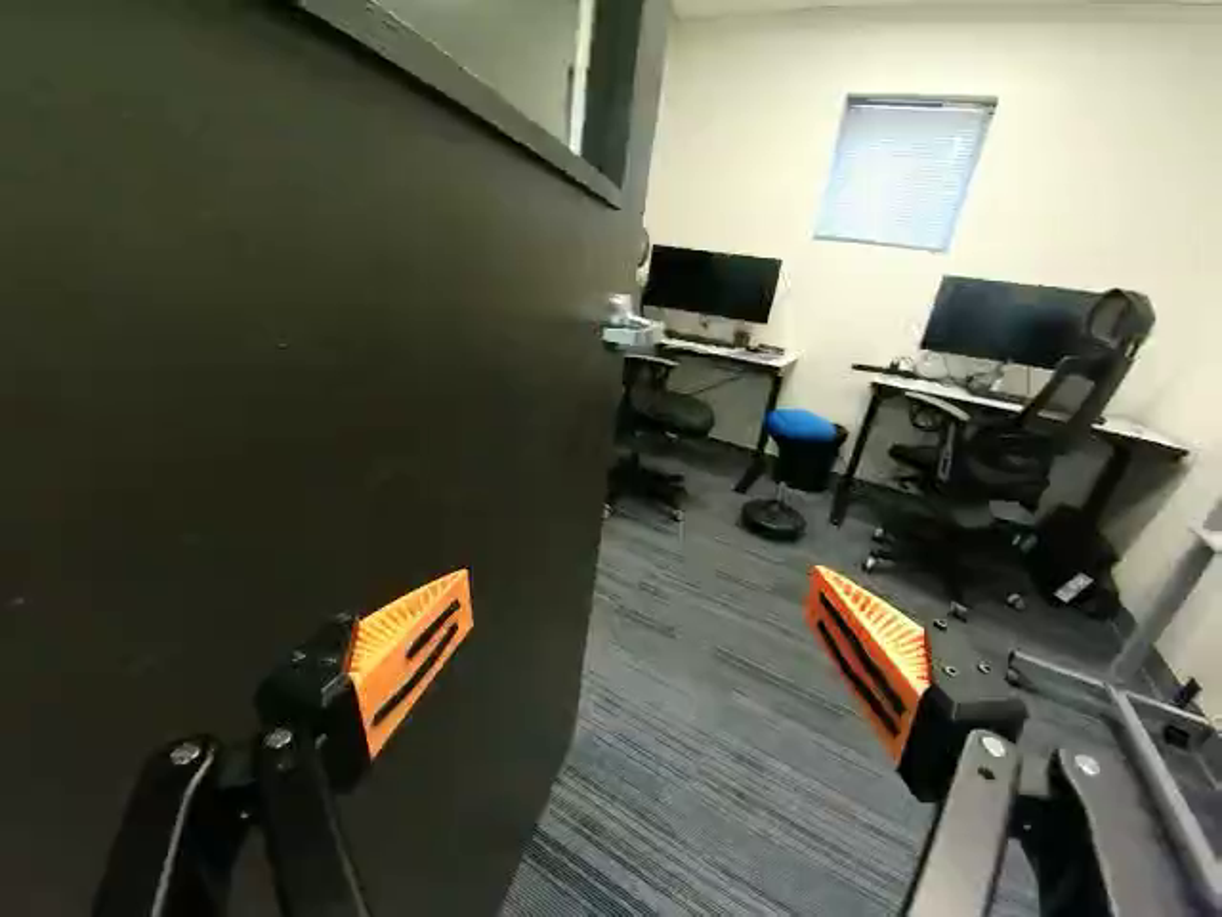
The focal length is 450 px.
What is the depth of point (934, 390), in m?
2.24
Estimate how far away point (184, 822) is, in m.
0.09
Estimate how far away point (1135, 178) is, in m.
1.96
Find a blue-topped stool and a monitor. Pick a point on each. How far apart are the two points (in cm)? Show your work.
Blue-topped stool: at (808, 440), depth: about 200.5 cm
Monitor: at (690, 277), depth: about 278.8 cm
Gap across the image: about 114.5 cm
Depth gap = 278.8 - 200.5 = 78.3 cm
Total distance = sqrt(gap across the image^2 + depth gap^2) = sqrt(114.5^2 + 78.3^2) = 138.7 cm
